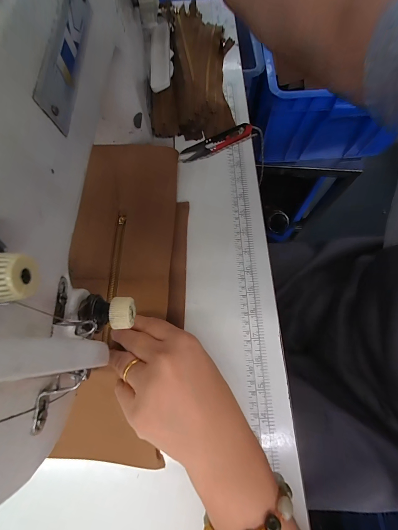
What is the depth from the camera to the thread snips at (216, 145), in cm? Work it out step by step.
Edges: (178, 160), (253, 128)
True size parallel to the image plane ≈ 11.4 cm
Apparent size = √((253 − 178)² + (160 − 128)²) = 82 px
Focal length ≈ 250 px
Distance from the camera = focal length × true size / apparent size = 250 × 11.4 / 82 = 34.8 cm
